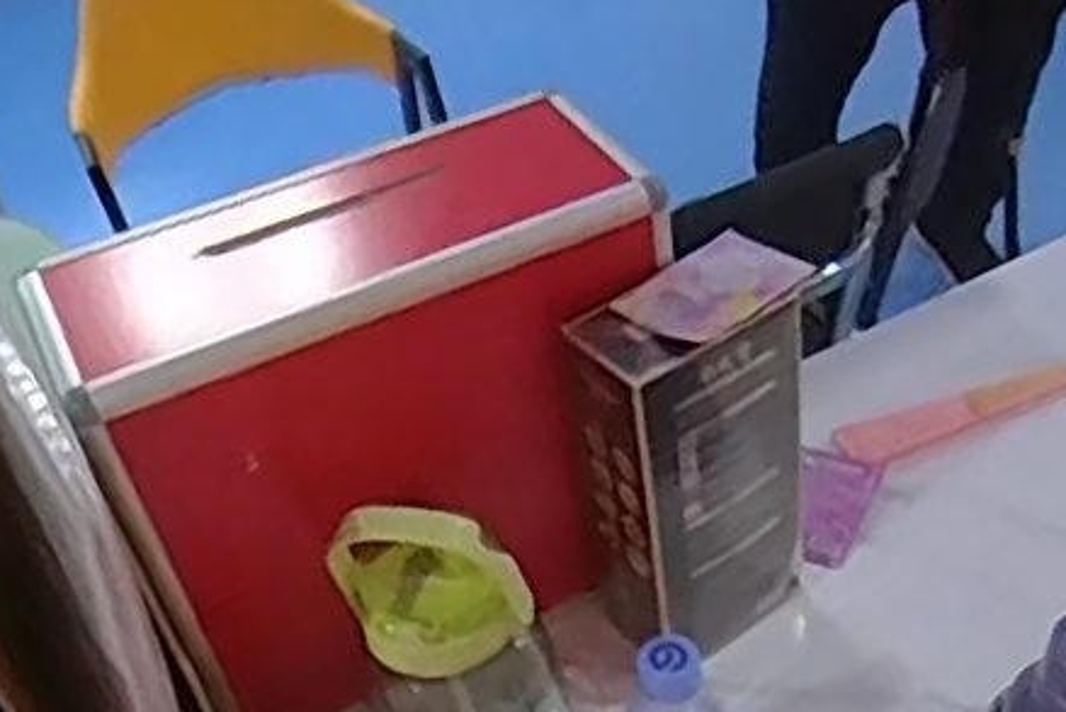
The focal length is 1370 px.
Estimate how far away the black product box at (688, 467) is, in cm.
83.8
